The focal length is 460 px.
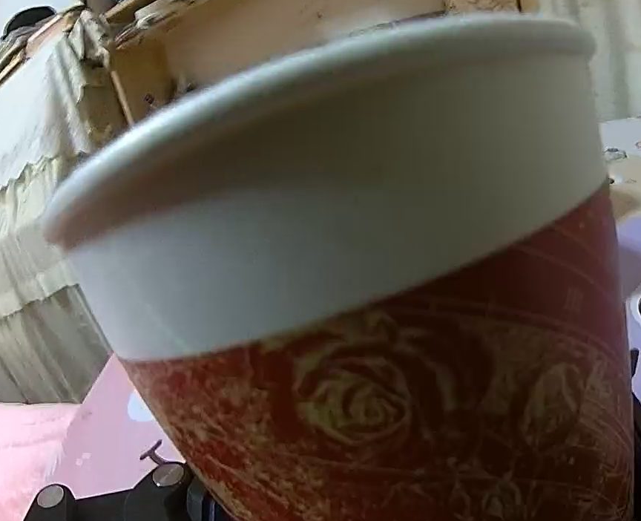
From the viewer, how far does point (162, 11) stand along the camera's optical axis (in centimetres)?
120.8

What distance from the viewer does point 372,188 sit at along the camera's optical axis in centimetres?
4.7

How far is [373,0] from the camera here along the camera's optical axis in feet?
4.305

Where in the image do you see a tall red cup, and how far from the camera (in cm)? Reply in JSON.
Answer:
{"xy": [395, 395], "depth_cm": 5.1}

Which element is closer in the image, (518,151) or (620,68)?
(518,151)

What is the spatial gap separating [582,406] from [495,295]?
2.4cm

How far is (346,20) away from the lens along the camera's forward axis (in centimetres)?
136.6

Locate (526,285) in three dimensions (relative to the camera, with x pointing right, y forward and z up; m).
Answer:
(0.024, 0.050, -0.003)

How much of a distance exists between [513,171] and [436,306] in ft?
0.059

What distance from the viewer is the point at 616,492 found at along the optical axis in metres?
0.059

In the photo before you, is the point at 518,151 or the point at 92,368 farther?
the point at 92,368

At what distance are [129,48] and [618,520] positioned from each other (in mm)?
1673

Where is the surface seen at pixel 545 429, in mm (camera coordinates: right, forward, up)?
(29, 52, -23)

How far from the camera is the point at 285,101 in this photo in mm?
44

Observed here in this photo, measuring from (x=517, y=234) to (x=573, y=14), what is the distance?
3.061 ft

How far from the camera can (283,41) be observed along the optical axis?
1.453 m

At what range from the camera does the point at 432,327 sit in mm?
49
